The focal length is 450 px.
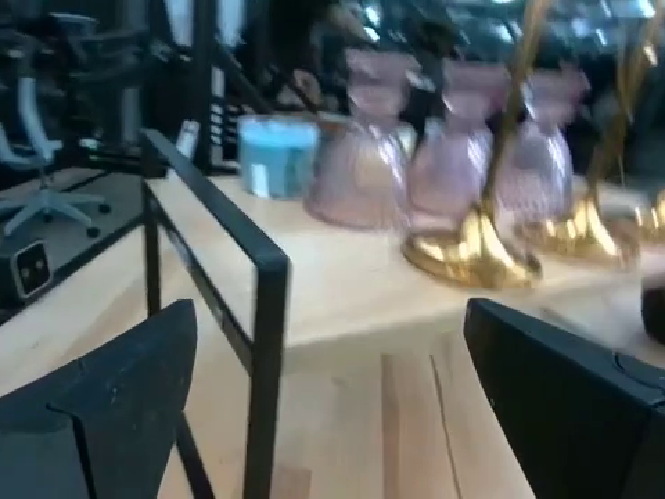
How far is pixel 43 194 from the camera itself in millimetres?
2476

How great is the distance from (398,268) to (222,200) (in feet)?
0.29

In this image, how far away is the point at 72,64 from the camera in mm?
715

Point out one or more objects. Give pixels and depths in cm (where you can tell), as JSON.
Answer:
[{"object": "gold candlesticks", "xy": [467, 257], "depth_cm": 21.3}, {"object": "pink glass cups", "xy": [456, 158]}]

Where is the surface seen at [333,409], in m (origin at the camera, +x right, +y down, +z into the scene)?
(0.000, 0.117, 0.331)

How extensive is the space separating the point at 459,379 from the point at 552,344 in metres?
0.33

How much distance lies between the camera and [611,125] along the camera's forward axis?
25.1 cm

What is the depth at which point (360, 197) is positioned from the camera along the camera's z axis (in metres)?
0.25

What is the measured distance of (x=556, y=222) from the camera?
0.27 metres

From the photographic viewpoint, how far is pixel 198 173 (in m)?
0.20

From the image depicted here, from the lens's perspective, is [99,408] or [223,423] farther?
[223,423]

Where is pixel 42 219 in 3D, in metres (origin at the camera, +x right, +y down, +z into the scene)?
(-1.660, -0.170, 2.459)

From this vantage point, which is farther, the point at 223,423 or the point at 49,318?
the point at 49,318

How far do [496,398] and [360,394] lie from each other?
26.5 cm

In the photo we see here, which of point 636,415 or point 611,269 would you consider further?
point 611,269

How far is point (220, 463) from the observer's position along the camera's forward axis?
0.27 meters

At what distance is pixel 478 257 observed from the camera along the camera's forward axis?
21.3 cm

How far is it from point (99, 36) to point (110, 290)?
0.55m
